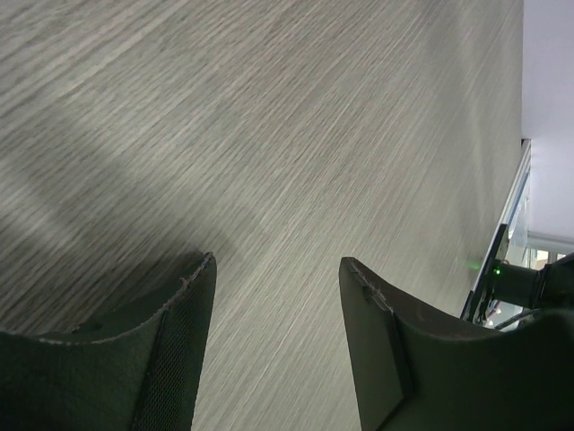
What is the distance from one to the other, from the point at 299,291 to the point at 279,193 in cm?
6.1

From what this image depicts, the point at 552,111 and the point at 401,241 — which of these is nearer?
the point at 401,241

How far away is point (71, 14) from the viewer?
3.97 inches

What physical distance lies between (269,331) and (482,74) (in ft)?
1.268

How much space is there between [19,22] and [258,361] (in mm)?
169

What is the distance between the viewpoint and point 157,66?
0.400 feet

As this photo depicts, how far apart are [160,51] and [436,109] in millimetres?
266

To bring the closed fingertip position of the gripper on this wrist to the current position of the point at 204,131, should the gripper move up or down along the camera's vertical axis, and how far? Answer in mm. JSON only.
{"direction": "up", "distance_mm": 52}

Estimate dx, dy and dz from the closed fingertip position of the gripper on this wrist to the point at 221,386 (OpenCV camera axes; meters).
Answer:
(-0.029, 0.063, 0.020)

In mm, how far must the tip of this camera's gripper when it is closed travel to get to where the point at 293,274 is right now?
51

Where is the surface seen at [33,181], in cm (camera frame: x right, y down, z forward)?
(-7.3, -1.0, 10.0)

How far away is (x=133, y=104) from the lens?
0.118 meters

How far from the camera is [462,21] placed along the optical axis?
0.330 m

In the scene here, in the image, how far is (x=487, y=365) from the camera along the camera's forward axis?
4.9 centimetres

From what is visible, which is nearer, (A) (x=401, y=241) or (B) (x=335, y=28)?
(B) (x=335, y=28)

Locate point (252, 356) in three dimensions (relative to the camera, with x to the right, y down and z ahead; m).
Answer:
(-0.018, 0.073, 0.183)

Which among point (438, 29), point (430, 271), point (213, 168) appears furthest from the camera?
point (430, 271)

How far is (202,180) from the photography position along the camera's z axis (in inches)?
5.64

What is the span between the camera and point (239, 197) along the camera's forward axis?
0.160m

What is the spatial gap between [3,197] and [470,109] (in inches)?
16.66

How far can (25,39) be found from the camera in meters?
0.094

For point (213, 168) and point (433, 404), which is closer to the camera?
point (433, 404)

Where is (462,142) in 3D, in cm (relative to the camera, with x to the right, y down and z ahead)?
(19.3, -8.3, 38.6)

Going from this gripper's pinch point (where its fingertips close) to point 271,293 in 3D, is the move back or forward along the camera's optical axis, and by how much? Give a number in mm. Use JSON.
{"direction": "forward", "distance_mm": 37}

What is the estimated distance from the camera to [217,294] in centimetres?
15.9

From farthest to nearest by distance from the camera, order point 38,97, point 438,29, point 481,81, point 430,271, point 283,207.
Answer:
point 481,81, point 430,271, point 438,29, point 283,207, point 38,97

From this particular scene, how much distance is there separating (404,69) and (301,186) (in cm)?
13.8
